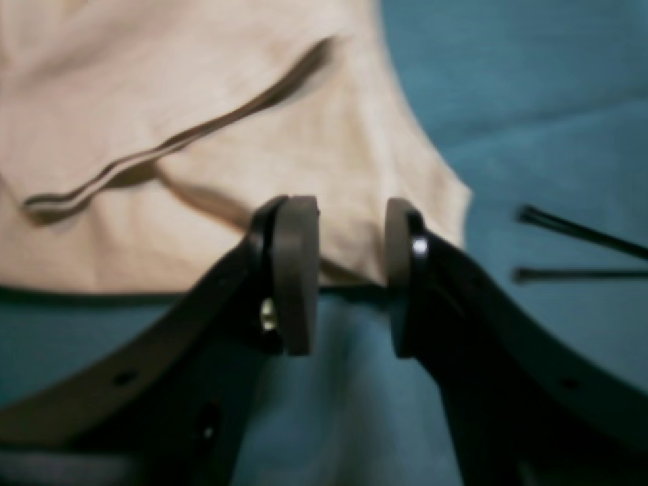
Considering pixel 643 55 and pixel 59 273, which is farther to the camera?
pixel 59 273

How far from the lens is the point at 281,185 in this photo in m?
0.166

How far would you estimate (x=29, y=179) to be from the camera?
20.2cm

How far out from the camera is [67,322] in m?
0.215

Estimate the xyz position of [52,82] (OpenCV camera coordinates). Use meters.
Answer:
(-0.153, -0.091, 0.219)

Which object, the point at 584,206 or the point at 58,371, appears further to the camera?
the point at 58,371

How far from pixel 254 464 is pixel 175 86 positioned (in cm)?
18.8

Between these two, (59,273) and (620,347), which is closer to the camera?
(620,347)

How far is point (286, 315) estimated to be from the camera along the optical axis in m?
0.089

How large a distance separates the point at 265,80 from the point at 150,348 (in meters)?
0.144

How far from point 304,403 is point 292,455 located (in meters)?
0.025

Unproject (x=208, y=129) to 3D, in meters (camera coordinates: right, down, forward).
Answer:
(-0.056, -0.056, 0.186)

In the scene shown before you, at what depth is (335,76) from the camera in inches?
6.52

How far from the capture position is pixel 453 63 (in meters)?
0.162

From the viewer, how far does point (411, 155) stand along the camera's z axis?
15.5 cm

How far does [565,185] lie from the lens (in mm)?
146

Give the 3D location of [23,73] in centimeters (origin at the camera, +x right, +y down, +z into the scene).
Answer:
(-17.3, -9.8, 22.3)

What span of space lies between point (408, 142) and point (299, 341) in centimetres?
10.2

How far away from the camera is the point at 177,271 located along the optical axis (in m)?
0.181

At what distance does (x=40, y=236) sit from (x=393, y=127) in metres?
0.191

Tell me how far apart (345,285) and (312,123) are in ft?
0.246
